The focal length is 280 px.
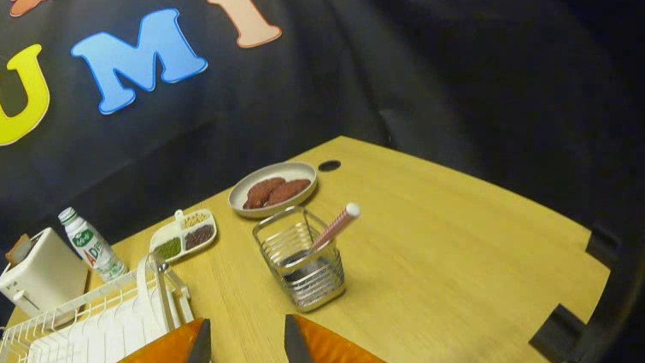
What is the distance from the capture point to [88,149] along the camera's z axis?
0.579 metres

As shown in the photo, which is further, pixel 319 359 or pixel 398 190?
pixel 398 190

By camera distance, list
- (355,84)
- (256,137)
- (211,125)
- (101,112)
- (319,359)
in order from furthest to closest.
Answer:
1. (355,84)
2. (256,137)
3. (211,125)
4. (101,112)
5. (319,359)

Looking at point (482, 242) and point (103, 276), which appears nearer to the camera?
point (482, 242)

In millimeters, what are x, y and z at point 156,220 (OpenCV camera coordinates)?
(-493, 130, 727)

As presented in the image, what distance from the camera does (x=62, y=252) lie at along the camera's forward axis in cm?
38.1

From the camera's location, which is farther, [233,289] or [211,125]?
[211,125]

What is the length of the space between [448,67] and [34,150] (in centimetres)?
131.6

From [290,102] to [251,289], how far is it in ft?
2.469

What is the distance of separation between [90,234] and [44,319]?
218 mm

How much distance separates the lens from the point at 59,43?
0.452 metres

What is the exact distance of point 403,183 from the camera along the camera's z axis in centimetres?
53.0

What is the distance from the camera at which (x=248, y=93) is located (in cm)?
84.2

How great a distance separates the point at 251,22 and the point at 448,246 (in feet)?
3.097

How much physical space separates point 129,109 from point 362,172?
2.171ft

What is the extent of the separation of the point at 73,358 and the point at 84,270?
0.288 metres

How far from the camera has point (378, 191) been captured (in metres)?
0.522

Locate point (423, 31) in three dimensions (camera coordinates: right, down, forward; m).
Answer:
(0.391, -0.592, 0.790)

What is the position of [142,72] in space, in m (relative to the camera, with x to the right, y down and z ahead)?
(-0.495, -0.395, 0.643)

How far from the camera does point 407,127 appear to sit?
100.6cm

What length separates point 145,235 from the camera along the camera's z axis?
568 millimetres

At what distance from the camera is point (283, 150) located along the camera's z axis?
93.8 centimetres

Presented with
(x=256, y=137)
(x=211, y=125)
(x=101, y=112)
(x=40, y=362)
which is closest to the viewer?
(x=40, y=362)
